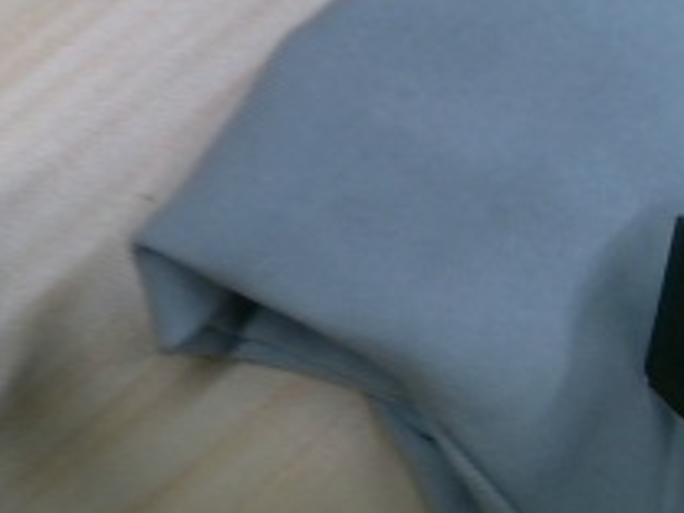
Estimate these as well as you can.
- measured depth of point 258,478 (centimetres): 10.3
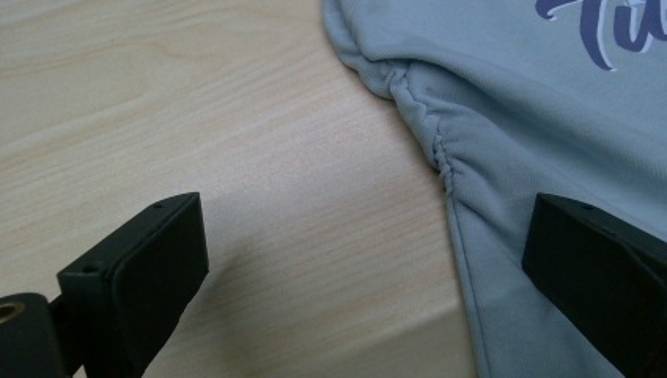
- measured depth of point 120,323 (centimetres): 5.8
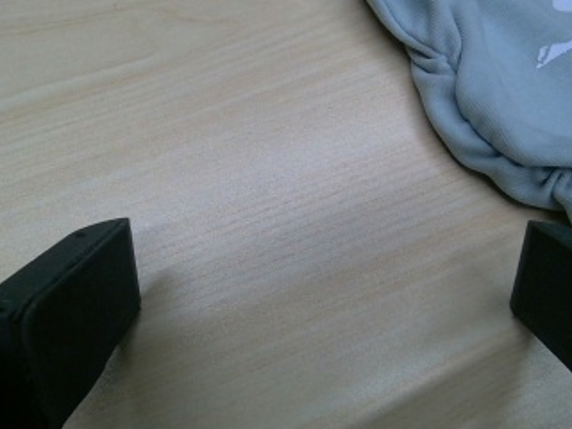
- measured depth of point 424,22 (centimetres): 12.3
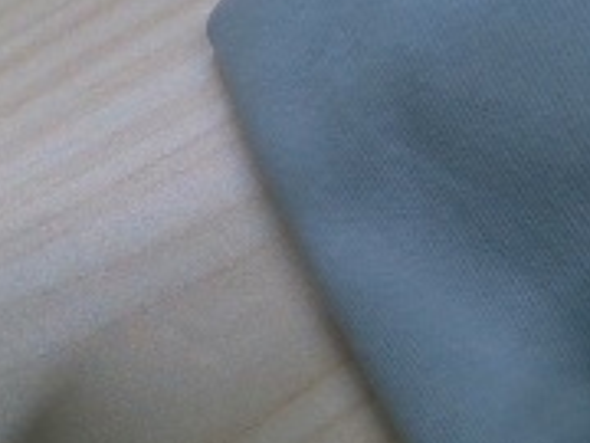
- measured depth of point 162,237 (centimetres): 11.5
